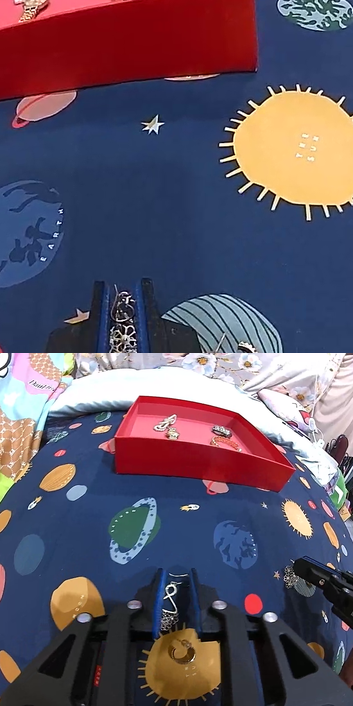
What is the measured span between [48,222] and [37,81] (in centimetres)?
8.9

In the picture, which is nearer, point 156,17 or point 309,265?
point 309,265

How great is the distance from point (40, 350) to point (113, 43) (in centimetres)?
14.5

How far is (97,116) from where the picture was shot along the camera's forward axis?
199 mm

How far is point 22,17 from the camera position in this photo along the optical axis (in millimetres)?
283

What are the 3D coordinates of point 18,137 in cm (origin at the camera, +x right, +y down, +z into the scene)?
(-8.4, -2.2, 20.2)

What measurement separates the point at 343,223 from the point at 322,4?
0.162 meters

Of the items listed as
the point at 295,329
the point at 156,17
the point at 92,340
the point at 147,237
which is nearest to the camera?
the point at 92,340

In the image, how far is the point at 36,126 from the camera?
203 mm

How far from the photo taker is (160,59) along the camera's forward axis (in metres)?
0.196

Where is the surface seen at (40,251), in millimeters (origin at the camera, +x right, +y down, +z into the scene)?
(-57, 32, 159)

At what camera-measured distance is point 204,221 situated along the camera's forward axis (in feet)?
0.508

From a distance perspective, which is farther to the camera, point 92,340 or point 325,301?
point 325,301

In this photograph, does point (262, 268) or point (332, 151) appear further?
point (332, 151)

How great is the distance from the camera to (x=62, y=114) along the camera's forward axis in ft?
0.672

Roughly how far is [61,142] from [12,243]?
58mm

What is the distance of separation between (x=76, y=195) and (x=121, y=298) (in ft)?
0.180

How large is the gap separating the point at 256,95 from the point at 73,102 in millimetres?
97

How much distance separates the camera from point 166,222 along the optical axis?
6.20 inches

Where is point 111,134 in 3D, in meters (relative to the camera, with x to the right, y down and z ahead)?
(-0.031, -0.020, 0.190)

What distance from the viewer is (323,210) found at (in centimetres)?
14.9

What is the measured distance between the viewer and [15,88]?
0.707ft

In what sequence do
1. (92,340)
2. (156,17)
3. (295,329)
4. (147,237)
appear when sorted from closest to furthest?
1. (92,340)
2. (295,329)
3. (147,237)
4. (156,17)
